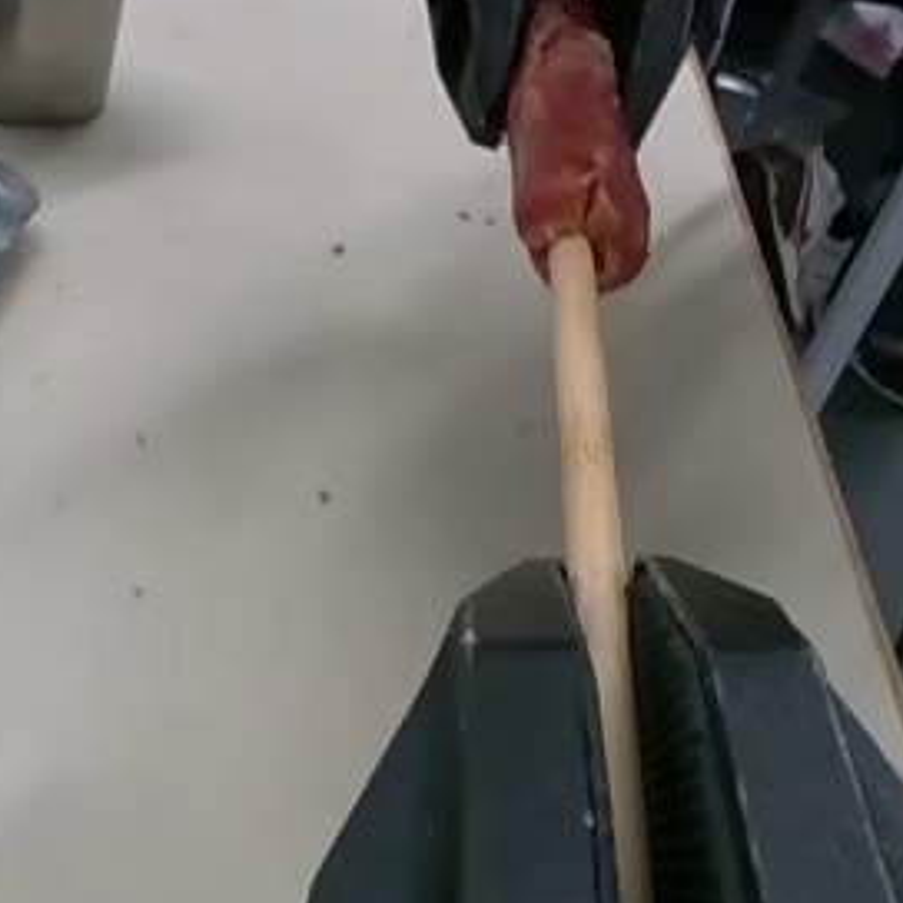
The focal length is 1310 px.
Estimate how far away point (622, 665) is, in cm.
9.0
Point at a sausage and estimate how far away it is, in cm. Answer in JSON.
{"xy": [569, 151], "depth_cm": 14.9}
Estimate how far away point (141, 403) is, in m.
0.245
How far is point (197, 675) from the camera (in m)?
0.197
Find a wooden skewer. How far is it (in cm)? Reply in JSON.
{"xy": [585, 443], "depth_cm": 11.8}
